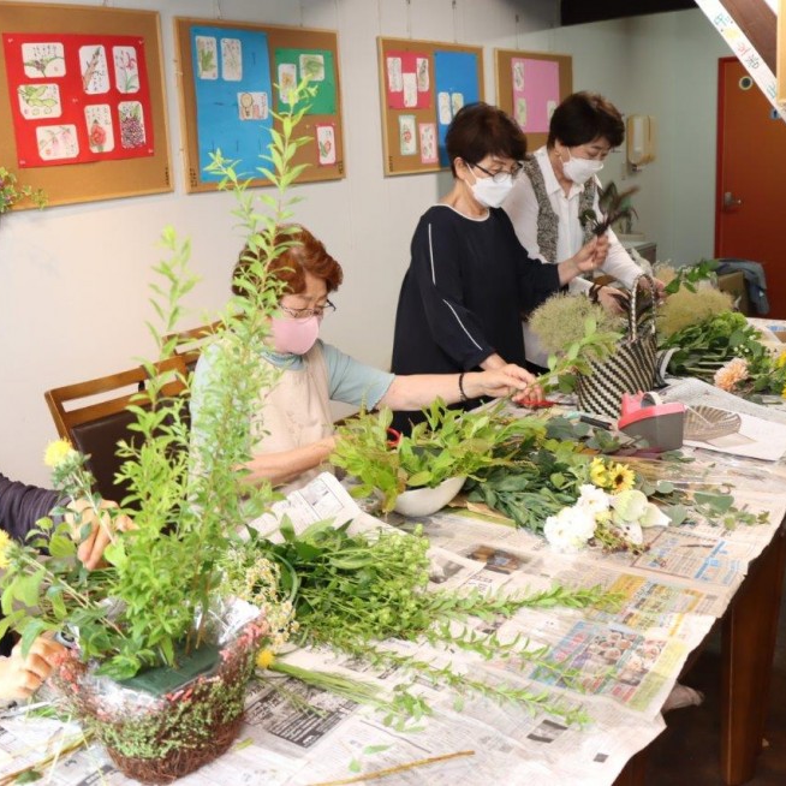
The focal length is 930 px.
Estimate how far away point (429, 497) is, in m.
1.874
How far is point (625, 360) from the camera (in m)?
2.428
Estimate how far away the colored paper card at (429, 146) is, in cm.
563.3
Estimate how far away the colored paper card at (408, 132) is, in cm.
545.3
